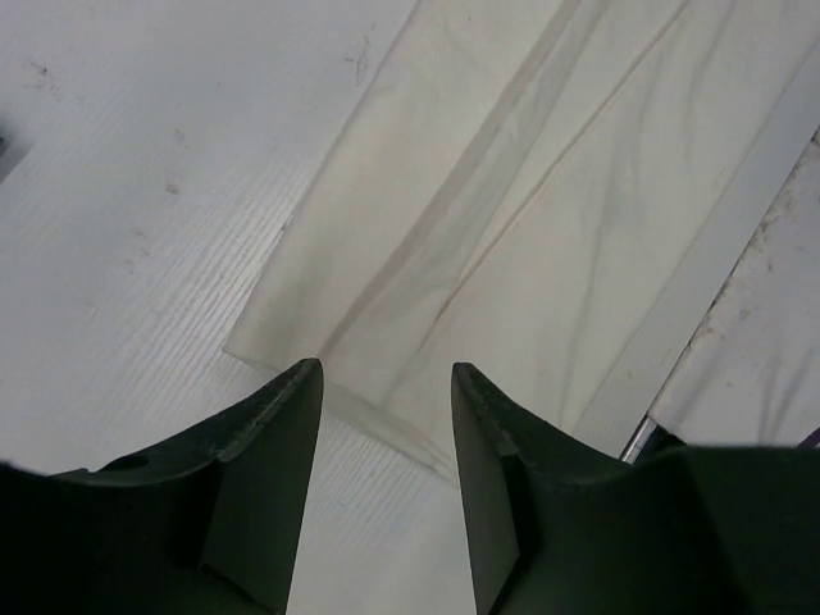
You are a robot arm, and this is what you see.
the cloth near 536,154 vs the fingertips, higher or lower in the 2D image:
higher
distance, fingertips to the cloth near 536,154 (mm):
225
